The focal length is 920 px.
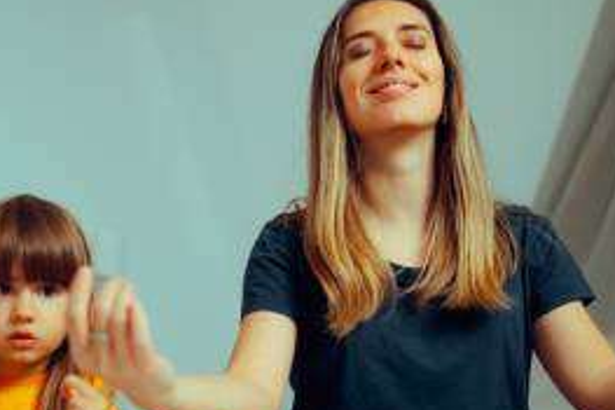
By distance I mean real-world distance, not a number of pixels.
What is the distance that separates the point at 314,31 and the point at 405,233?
1.77 metres

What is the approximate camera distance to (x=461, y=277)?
108cm

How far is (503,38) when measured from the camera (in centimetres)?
257

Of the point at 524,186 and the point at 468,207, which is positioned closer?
the point at 468,207

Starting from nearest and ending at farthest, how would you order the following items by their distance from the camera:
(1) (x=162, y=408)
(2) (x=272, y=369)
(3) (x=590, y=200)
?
(1) (x=162, y=408)
(2) (x=272, y=369)
(3) (x=590, y=200)

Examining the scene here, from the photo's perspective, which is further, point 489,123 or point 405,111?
point 489,123

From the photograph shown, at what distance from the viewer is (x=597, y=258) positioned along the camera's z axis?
8.62 ft

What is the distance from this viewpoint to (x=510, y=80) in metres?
2.60

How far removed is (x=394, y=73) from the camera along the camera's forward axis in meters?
1.19

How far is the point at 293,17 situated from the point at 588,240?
3.66 feet

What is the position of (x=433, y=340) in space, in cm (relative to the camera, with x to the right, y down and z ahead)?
(15, 16, 107)

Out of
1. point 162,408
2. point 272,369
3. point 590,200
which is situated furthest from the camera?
point 590,200

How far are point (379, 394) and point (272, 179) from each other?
6.94 ft

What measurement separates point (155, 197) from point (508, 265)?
204 centimetres

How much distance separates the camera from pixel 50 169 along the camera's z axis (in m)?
2.67

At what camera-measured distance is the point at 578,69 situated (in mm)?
2520

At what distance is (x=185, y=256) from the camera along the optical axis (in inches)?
123

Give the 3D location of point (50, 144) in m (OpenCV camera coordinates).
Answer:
(-0.76, -0.18, 2.69)

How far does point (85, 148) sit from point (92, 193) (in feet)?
0.45

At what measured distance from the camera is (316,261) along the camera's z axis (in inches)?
43.5

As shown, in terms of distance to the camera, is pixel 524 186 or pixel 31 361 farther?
pixel 524 186

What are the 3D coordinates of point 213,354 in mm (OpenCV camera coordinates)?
(-325, 520, 3141)

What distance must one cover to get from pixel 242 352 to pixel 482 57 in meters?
1.76
